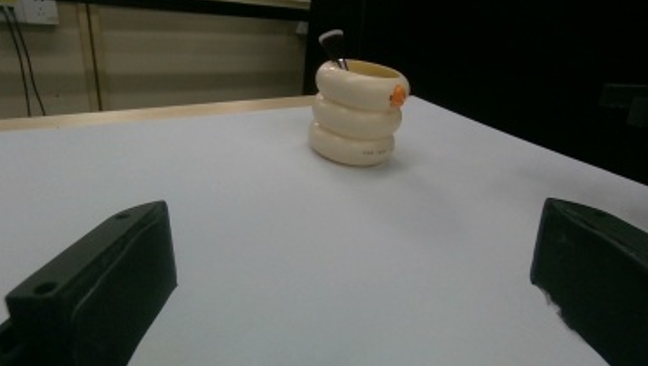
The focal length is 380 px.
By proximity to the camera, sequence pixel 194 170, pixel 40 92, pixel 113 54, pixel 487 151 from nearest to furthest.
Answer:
1. pixel 194 170
2. pixel 487 151
3. pixel 40 92
4. pixel 113 54

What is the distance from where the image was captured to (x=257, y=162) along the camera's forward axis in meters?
0.386

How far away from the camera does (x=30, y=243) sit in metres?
0.233

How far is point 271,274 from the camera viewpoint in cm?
24.5

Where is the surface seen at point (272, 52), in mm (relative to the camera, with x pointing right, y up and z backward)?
(-245, 620, -1791)

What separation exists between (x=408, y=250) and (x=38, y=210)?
0.903ft

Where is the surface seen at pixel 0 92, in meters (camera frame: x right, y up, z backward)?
(-1.049, 0.293, -1.184)

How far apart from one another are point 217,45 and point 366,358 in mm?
1633

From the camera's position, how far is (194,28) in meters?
1.522

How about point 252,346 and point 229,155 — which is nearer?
point 252,346

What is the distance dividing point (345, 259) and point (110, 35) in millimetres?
1455

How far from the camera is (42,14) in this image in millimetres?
1170

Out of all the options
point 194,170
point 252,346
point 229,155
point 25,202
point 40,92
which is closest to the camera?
point 252,346

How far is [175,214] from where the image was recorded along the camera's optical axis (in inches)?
11.26

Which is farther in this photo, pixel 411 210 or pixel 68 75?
pixel 68 75

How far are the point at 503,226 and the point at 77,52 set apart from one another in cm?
148.1

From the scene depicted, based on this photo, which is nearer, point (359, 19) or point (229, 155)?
point (229, 155)

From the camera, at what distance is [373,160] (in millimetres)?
407

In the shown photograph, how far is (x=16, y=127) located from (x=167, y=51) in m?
1.219

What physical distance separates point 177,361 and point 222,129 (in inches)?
12.26

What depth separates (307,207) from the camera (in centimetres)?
32.7

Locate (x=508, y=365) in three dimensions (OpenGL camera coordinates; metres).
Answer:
(0.105, -0.104, -0.214)

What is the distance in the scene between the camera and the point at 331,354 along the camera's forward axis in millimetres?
200
